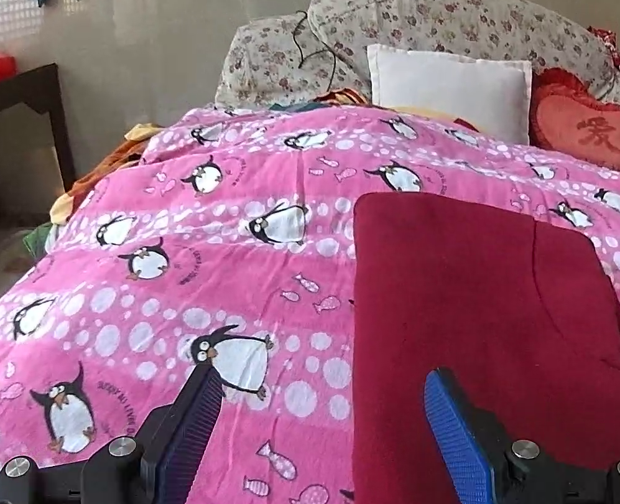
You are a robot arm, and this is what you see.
deeper of the pink penguin-print quilt near (201, 261) and the white pillow near (447, 85) - The white pillow
the dark red garment near (487, 346) depth - 7.0 in
distance camera to point (132, 491) - 2.5 in
3D dist the dark red garment near (487, 346) to the white pillow near (447, 85) - 30.3 in
the red heart cushion near (597, 136) distance from viewpoint - 27.9 in
nearer of point (259, 4) and point (204, 284) - Point (204, 284)
point (153, 185) range from camera - 15.9 in
farther target (point (377, 190), point (88, 61)) - Point (88, 61)
